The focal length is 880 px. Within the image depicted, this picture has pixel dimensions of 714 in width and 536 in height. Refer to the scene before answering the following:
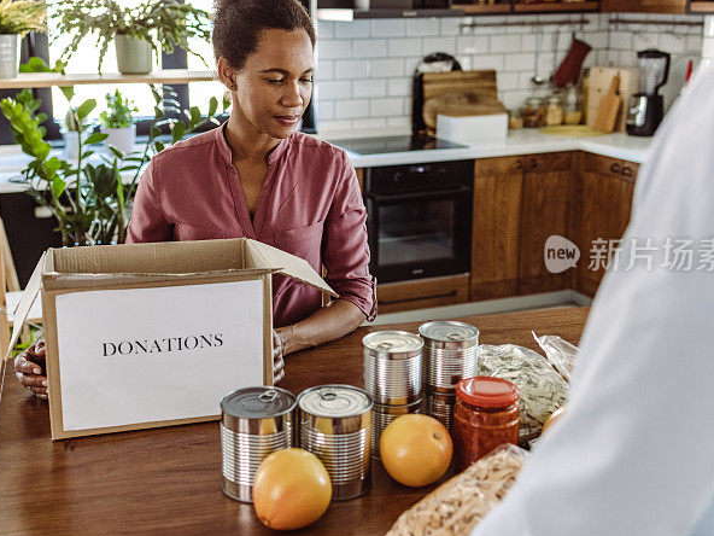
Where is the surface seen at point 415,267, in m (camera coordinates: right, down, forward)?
(0.31, 0.00, 4.63)

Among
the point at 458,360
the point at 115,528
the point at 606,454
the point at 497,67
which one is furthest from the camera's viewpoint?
the point at 497,67

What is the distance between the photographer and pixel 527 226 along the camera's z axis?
487cm

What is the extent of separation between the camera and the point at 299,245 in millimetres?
2103

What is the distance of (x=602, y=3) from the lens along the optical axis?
16.7 ft

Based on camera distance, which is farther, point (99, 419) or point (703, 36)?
point (703, 36)

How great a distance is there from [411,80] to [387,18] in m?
0.50

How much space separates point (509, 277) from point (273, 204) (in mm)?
3008

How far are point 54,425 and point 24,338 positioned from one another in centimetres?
202

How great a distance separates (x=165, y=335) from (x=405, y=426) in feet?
1.25

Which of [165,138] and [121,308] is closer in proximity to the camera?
[121,308]

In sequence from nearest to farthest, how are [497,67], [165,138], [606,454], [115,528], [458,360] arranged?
1. [606,454]
2. [115,528]
3. [458,360]
4. [165,138]
5. [497,67]

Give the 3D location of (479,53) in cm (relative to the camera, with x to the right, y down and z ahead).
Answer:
(73, -127, 521)

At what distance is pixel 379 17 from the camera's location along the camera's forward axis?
448 cm

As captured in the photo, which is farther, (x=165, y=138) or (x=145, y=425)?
(x=165, y=138)

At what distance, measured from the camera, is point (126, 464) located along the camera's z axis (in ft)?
4.15

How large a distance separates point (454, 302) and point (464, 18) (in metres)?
1.67

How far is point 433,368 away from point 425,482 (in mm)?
193

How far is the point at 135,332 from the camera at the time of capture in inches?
50.4

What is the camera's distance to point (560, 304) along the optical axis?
5209 mm

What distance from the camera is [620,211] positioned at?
4608 millimetres

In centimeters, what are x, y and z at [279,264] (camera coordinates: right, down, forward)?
(-12, 0, 134)

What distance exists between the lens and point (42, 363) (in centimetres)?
146
